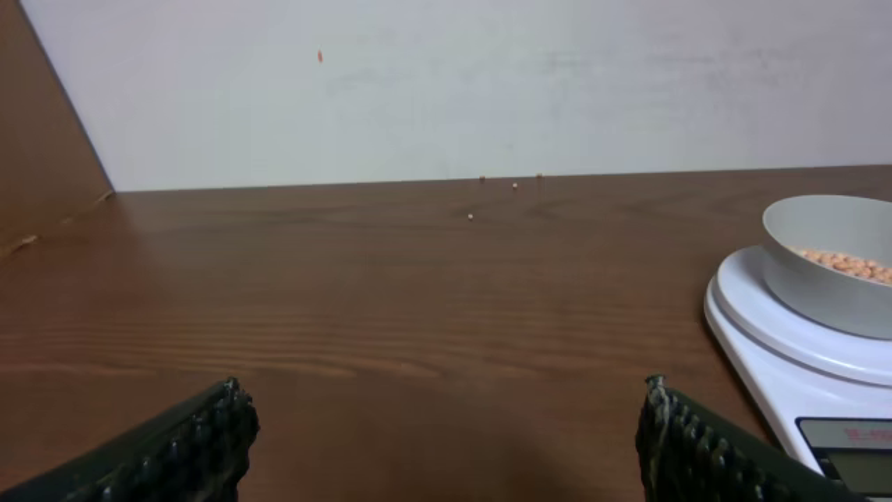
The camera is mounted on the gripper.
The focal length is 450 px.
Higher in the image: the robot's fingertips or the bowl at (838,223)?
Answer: The bowl at (838,223) is higher in the image.
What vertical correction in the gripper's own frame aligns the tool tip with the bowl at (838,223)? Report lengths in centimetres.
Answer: The gripper should go 5 cm down.
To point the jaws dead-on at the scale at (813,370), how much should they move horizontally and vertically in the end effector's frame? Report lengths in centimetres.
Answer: Shift 22 cm right and 11 cm down.
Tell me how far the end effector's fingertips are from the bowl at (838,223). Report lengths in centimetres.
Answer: 37 cm.
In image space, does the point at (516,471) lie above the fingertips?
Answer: No.
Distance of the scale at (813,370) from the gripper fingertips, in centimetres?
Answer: Around 28 cm, I'd say.
